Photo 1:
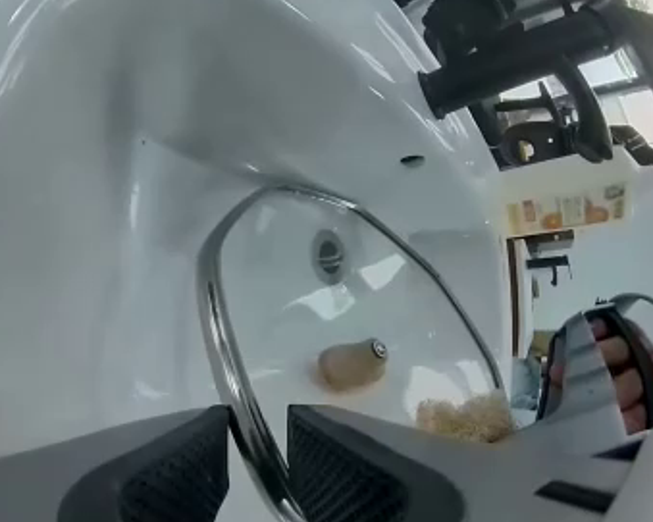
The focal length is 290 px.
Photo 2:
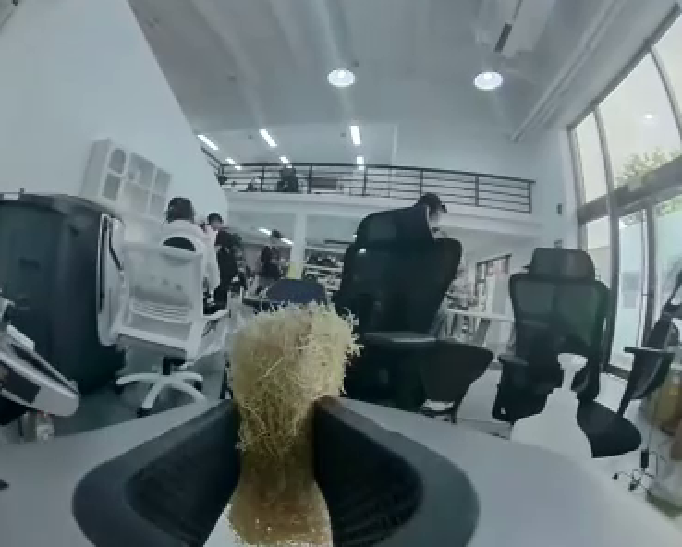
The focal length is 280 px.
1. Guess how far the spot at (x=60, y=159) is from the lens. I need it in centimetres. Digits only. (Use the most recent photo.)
152.3
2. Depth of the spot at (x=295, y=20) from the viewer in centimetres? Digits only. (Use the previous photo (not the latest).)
12.4
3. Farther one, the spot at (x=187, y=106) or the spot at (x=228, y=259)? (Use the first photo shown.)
spot at (x=228, y=259)
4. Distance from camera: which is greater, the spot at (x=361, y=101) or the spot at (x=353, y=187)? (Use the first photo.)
spot at (x=353, y=187)
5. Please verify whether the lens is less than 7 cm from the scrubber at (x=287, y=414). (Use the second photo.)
No
